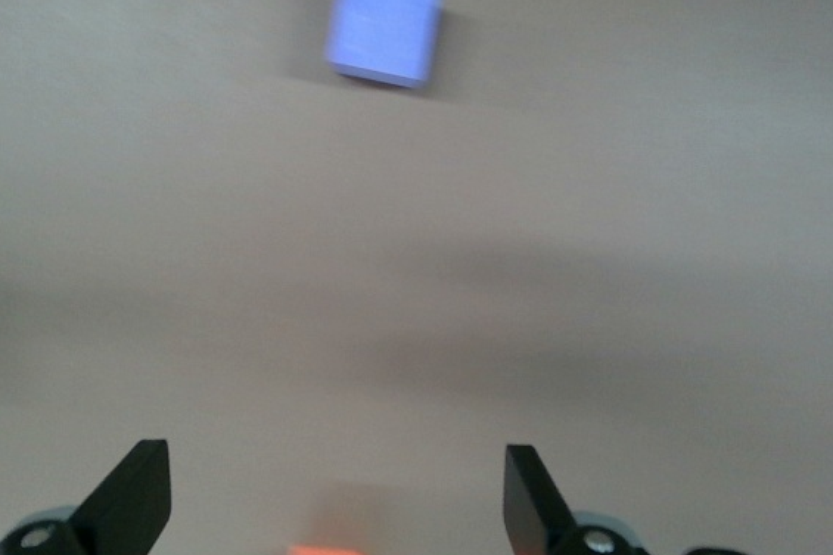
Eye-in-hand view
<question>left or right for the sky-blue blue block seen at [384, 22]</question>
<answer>Right.</answer>
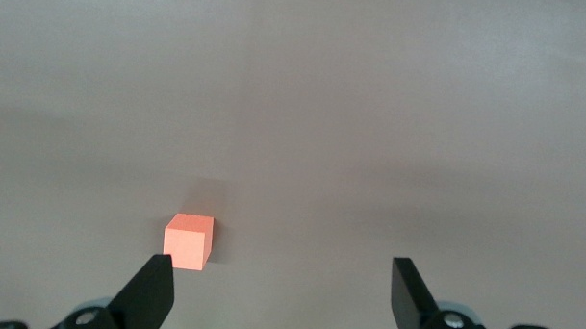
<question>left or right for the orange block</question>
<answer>Left.</answer>
